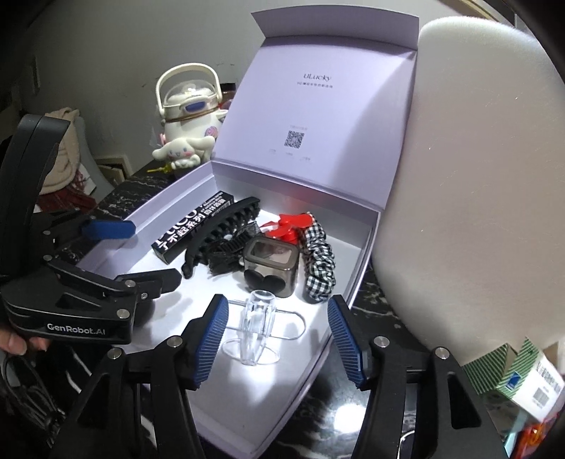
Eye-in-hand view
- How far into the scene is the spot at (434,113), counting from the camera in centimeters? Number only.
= 11.2
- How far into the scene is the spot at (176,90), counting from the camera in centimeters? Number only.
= 22.8
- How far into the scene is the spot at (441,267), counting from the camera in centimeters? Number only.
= 13.1
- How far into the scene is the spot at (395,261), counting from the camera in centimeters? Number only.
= 17.7
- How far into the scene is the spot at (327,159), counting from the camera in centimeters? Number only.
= 20.6
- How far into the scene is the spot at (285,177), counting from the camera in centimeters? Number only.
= 22.8
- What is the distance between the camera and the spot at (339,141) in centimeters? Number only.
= 19.9
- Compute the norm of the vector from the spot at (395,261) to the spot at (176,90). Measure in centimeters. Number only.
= 34.5
